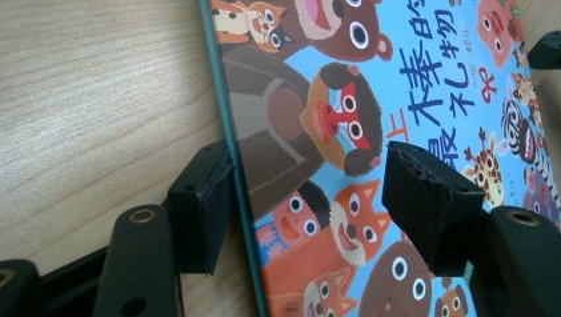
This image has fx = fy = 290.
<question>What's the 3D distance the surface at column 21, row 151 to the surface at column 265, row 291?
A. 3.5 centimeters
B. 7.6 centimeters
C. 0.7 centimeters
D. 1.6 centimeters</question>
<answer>B</answer>
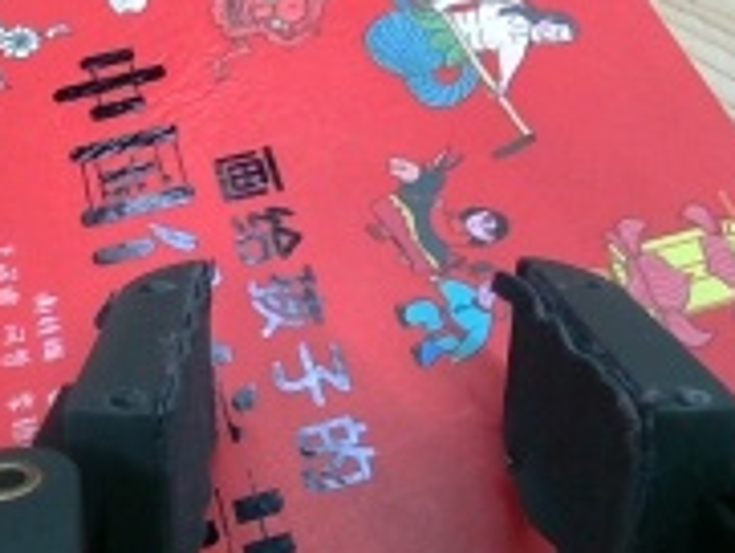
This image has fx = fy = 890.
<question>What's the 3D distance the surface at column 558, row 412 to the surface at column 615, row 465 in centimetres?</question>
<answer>1.1 centimeters.</answer>
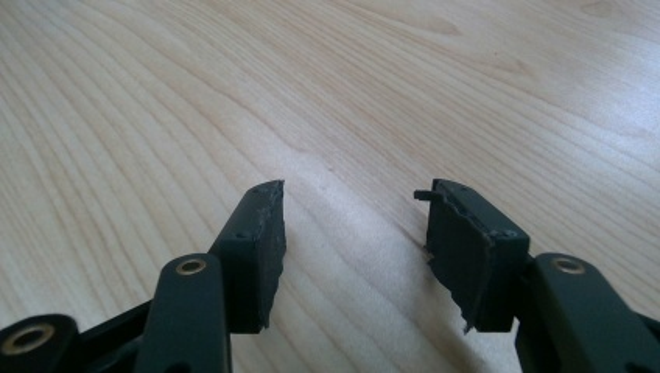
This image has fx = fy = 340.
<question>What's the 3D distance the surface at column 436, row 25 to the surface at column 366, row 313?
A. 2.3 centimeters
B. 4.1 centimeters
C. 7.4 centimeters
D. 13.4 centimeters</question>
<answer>D</answer>
